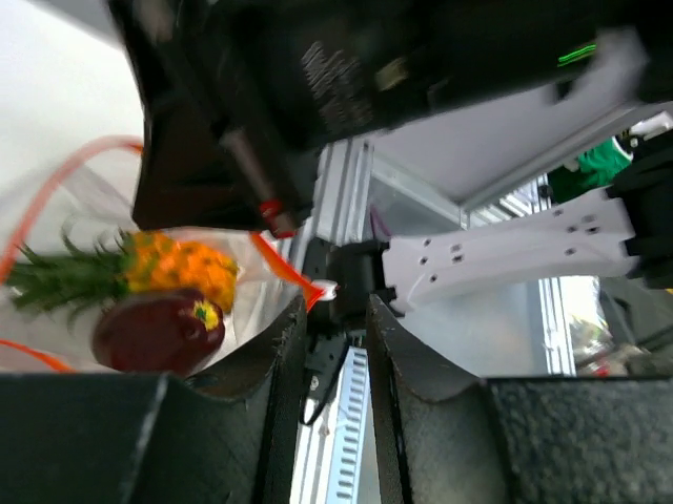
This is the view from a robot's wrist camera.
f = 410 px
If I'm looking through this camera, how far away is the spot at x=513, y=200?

The spot at x=513, y=200 sits about 0.873 metres away.

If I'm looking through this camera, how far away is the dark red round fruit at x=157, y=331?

The dark red round fruit at x=157, y=331 sits about 0.262 metres away.

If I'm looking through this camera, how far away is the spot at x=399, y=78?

The spot at x=399, y=78 sits about 0.123 metres away.

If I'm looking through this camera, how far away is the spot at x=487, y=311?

The spot at x=487, y=311 sits about 0.694 metres away.

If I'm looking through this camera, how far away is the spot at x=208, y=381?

The spot at x=208, y=381 sits about 0.075 metres away.

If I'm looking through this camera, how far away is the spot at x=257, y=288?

The spot at x=257, y=288 sits about 0.465 metres away.

